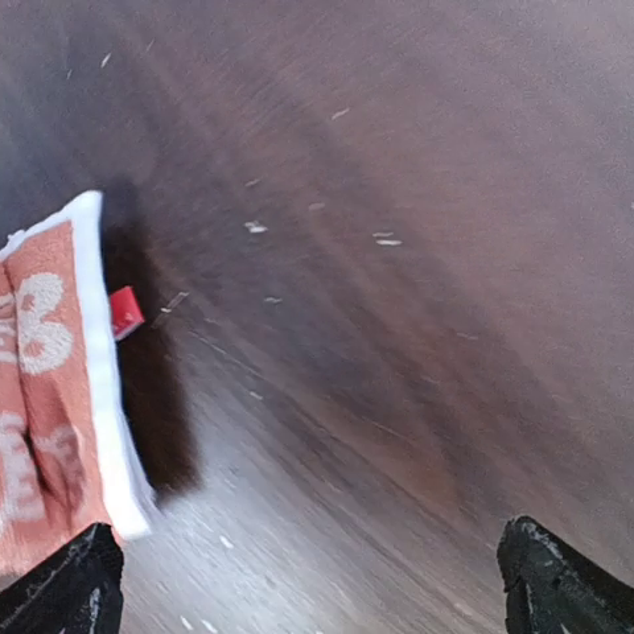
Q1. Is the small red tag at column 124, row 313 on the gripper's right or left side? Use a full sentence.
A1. Compared with the jaws, the small red tag at column 124, row 313 is off to the left.

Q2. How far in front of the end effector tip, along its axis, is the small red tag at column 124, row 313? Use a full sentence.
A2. Along the tool axis, the small red tag at column 124, row 313 sits beyond the tool tip by 8.3 cm.

